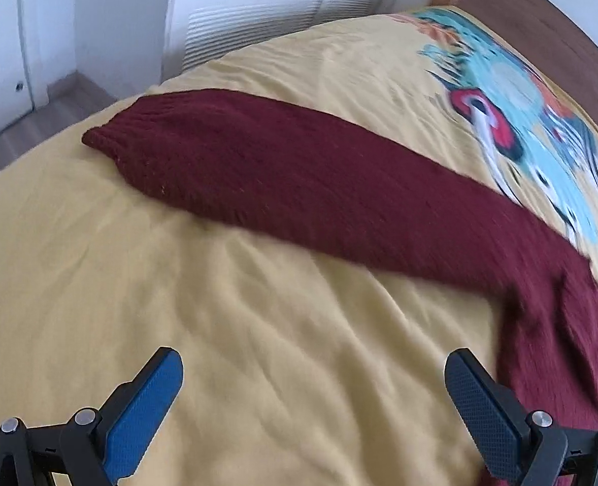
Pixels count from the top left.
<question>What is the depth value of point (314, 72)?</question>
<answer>Roughly 0.351 m.</answer>
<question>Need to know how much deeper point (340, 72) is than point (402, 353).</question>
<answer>Roughly 0.183 m.</answer>
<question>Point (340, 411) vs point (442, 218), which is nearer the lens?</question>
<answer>Point (340, 411).</answer>
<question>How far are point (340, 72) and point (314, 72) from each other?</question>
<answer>Roughly 0.043 m.</answer>
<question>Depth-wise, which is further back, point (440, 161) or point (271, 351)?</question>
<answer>Point (440, 161).</answer>
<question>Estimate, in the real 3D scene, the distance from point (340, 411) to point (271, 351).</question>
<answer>Roughly 0.054 m.</answer>
